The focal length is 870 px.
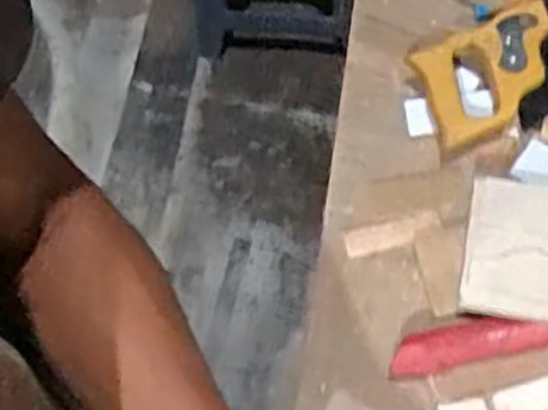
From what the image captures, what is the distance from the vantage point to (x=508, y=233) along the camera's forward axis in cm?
67.1

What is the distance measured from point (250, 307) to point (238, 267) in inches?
2.79

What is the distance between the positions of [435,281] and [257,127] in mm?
974

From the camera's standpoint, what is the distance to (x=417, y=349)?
65.3 centimetres

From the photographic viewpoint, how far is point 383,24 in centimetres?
79.9

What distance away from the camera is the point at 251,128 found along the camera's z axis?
1.632m

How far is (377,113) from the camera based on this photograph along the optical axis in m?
0.782

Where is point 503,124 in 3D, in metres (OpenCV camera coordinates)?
(0.201, -0.071, 0.744)

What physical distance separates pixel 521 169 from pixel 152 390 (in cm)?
39.2

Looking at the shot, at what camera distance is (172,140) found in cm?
166.6

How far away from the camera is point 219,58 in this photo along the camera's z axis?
1732 mm

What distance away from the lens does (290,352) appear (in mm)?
1519

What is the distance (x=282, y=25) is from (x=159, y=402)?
1.258 metres

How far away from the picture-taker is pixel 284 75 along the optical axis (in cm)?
169.2

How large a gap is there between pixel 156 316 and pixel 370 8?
436 millimetres

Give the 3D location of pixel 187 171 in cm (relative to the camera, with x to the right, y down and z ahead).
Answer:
(-15.5, -6.2, 162.7)

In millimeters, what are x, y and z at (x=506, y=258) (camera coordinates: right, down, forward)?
(180, 42, 659)
